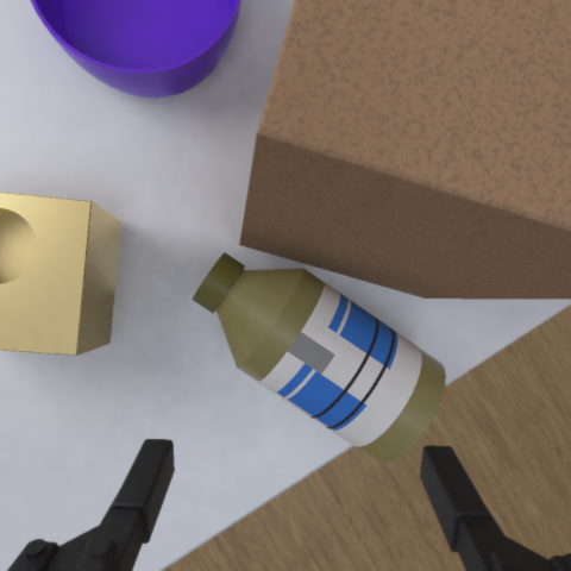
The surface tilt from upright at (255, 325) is 51 degrees.
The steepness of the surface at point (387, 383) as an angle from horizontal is 9 degrees.
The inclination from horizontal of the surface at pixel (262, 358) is 37 degrees.
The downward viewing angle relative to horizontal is 83 degrees.
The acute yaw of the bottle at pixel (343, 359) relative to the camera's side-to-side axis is 34 degrees.
